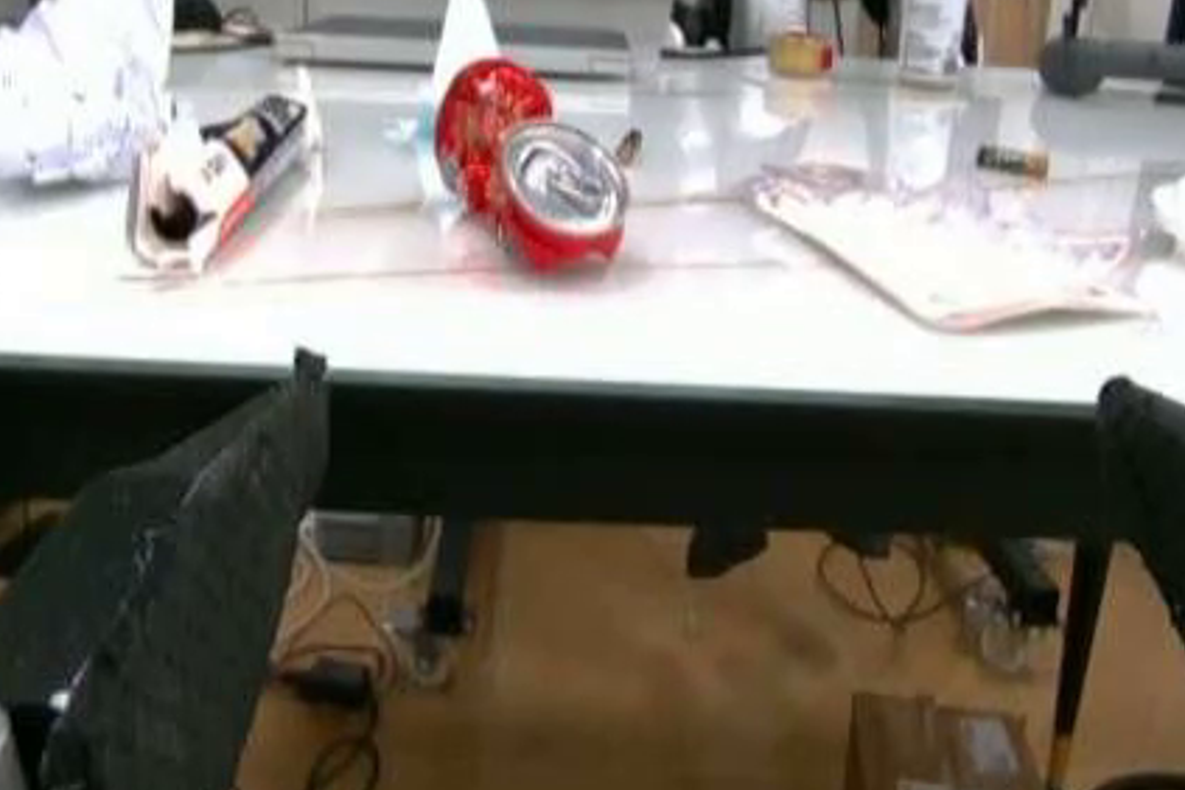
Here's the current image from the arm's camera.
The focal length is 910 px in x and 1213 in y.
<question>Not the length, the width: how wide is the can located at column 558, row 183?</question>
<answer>52 millimeters.</answer>
